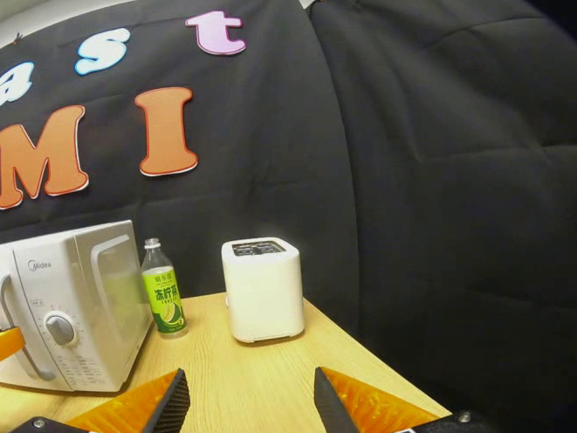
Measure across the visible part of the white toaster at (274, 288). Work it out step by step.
Actual span ≈ 12.0 cm
Opposite edges: (226, 293), (301, 286)
Apparent span = √((301 - 226)² + (293 - 286)²) = 75 px
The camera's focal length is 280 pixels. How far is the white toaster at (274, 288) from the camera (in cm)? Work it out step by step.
Distance = focal length × actual span / apparent span = 280 × 12.0 / 75 = 44.8 cm
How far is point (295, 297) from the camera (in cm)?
43.6
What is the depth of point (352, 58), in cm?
63.8
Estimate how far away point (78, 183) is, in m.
0.664
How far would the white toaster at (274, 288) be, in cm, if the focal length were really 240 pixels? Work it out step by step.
Distance = focal length × actual span / apparent span = 240 × 12.0 / 75 = 38.4 cm
